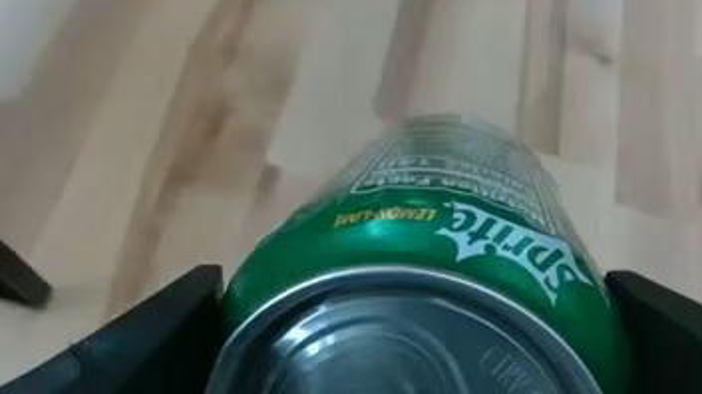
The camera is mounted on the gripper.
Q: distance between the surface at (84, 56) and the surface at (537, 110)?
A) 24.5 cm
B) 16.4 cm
A) 24.5 cm
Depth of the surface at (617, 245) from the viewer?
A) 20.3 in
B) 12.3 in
B) 12.3 in
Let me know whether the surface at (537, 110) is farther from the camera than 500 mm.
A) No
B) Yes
A) No
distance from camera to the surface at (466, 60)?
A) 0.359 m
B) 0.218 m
A) 0.359 m
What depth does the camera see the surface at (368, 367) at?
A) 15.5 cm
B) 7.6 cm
B) 7.6 cm
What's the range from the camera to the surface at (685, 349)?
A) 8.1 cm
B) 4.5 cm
A) 8.1 cm
